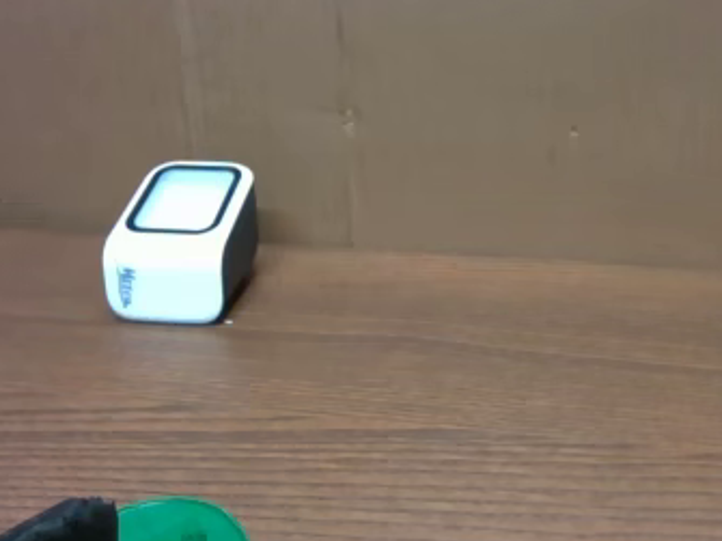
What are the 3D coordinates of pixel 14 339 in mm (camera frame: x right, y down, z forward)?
(-243, 49, 527)

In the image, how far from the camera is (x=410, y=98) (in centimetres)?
58.6

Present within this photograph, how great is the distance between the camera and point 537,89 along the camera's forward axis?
55.7cm

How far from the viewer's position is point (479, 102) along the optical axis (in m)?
0.573

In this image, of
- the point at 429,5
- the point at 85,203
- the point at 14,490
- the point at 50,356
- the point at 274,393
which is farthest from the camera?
the point at 85,203

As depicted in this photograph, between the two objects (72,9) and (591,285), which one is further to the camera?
(72,9)

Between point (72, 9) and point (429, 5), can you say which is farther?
point (72, 9)

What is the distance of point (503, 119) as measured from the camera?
1.883 feet

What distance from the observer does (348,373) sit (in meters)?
0.462

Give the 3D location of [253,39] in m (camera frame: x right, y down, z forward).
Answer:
(-0.087, -0.192, 0.600)

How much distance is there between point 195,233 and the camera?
0.520 metres

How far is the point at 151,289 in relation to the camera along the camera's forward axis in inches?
20.60

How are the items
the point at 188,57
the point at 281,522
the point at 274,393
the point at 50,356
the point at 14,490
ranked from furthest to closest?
1. the point at 188,57
2. the point at 50,356
3. the point at 274,393
4. the point at 14,490
5. the point at 281,522

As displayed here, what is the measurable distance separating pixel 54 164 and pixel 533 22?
18.20 inches

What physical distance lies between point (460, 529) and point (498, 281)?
278mm

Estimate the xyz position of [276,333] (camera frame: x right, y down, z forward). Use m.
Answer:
(-0.058, 0.045, 0.516)

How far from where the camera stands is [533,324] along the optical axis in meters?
0.508

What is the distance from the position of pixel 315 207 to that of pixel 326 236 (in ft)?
0.092

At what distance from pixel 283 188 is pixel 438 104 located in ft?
0.535

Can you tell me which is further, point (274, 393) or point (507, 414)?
point (274, 393)

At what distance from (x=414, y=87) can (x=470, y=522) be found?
37.0cm

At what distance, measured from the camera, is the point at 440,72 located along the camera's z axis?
57.1 cm

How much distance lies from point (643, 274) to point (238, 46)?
0.393m
